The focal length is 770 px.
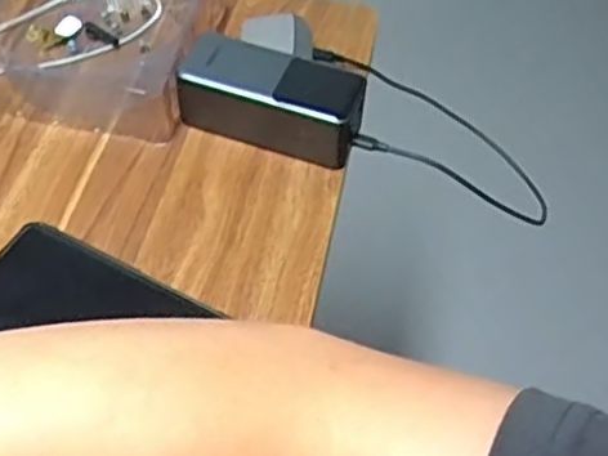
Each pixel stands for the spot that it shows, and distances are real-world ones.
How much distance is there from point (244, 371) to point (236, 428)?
0.054ft

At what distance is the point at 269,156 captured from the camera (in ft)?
1.876

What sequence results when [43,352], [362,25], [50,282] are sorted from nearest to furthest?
[43,352] < [50,282] < [362,25]

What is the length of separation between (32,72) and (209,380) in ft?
1.549

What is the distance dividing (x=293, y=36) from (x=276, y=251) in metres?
0.190

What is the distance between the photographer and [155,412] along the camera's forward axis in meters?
0.199

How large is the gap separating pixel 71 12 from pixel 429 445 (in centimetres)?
55.3

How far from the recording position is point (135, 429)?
0.644ft

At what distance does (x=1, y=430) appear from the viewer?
0.188 meters

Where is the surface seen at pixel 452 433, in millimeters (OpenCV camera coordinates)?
(40, 55, 205)

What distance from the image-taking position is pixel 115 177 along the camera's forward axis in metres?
0.549

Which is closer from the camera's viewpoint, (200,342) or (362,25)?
(200,342)

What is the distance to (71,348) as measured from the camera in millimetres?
209

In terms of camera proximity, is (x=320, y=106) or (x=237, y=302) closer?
(x=237, y=302)

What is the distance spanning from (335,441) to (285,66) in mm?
394

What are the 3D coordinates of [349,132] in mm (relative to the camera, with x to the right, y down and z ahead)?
(33, -69, 559)

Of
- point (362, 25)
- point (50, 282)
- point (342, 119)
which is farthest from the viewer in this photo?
point (362, 25)

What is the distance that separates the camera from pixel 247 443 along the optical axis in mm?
202

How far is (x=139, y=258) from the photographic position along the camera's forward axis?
507 millimetres

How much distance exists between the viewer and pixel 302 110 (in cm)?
53.5

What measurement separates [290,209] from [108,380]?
34.7 cm

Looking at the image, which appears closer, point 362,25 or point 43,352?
point 43,352

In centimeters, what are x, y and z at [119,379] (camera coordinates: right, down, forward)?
(-4.8, 3.9, 20.1)
